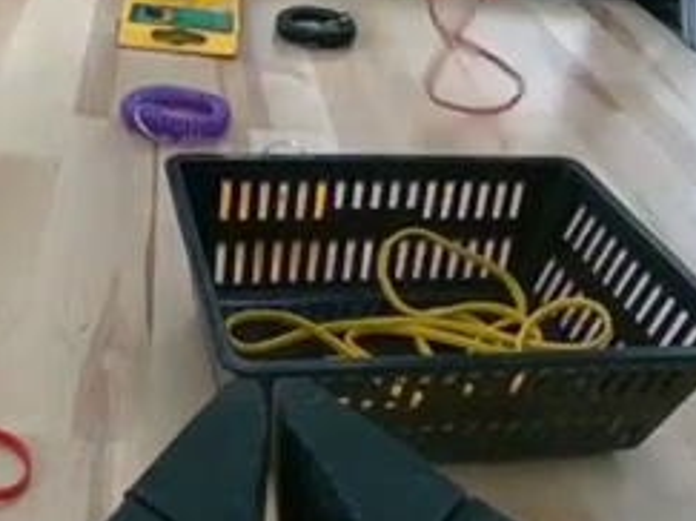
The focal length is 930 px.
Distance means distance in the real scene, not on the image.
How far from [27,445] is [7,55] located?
12.02 inches

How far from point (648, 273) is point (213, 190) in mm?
145

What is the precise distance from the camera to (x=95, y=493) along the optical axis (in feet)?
0.84

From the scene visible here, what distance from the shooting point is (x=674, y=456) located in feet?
1.05

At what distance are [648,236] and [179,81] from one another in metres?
0.28

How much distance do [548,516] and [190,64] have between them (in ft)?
1.12

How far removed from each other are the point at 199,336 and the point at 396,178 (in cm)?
9.1

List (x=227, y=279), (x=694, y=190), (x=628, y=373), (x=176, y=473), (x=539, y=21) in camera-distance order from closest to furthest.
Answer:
(x=176, y=473) → (x=628, y=373) → (x=227, y=279) → (x=694, y=190) → (x=539, y=21)

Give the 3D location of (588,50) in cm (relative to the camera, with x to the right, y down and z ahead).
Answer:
(15.8, -14.2, 65.9)

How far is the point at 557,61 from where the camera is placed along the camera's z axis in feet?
2.06

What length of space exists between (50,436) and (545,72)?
434 millimetres

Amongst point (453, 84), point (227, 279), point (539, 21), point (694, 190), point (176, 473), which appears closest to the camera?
point (176, 473)

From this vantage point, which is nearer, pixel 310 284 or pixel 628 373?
pixel 628 373

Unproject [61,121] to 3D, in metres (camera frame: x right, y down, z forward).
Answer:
(-0.142, -0.069, 0.443)

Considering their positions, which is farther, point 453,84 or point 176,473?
point 453,84

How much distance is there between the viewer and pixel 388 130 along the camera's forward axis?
0.50 meters

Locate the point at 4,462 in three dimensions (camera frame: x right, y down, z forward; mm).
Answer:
(-100, 59, 257)

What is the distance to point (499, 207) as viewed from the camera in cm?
36.4

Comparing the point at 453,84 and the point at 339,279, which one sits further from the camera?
the point at 453,84

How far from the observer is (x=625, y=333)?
32.5 cm

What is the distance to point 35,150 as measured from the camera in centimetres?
41.4

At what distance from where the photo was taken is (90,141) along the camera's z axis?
1.414 feet

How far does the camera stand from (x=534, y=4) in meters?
0.72
